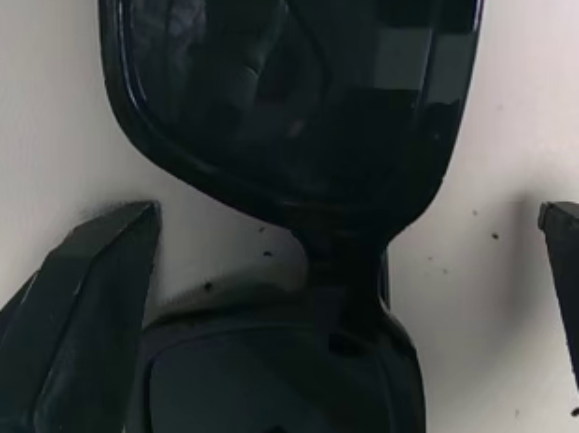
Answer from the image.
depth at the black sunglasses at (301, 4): 10.4 centimetres
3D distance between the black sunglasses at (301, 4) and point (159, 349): 6.6 centimetres
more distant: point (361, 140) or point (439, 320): point (439, 320)
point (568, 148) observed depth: 14.1 centimetres
